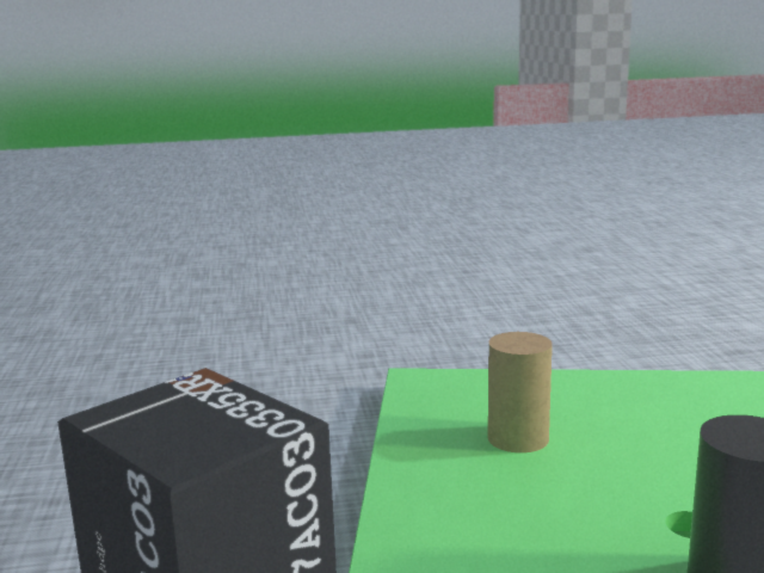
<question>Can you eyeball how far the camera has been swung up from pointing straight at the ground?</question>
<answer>roughly 72°</answer>
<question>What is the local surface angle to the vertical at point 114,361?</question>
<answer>roughly 90°</answer>
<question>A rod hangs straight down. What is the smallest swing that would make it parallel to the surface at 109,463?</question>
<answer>roughly 1°</answer>
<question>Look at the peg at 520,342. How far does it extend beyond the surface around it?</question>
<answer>roughly 3.9 centimetres</answer>
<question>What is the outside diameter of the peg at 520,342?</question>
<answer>roughly 2.3 centimetres</answer>
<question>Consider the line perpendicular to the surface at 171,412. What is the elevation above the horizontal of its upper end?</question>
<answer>roughly 90°</answer>
